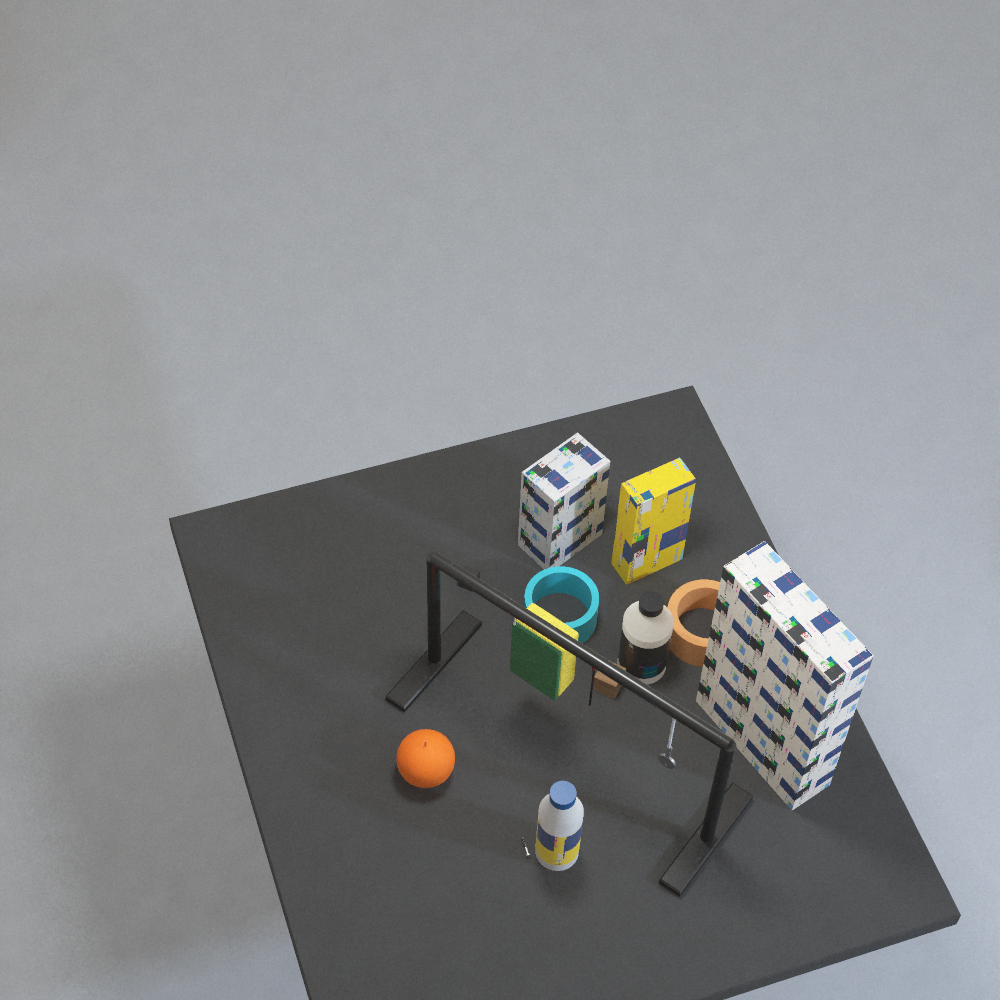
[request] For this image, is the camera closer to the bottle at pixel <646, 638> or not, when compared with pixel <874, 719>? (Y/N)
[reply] Y
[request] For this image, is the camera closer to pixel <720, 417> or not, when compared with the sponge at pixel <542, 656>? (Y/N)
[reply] N
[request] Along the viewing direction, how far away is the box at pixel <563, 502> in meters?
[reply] Roughly 2.45 m from the viewpoint.
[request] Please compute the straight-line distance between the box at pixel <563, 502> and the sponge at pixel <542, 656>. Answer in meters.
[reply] Roughly 0.25 m in a straight line.
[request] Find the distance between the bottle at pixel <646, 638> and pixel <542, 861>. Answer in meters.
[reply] Somewhere around 0.30 m.
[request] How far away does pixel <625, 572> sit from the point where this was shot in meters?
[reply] Somewhere near 2.53 m.
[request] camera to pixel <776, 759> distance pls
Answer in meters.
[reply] Pixel <776, 759> sits about 2.33 m away.
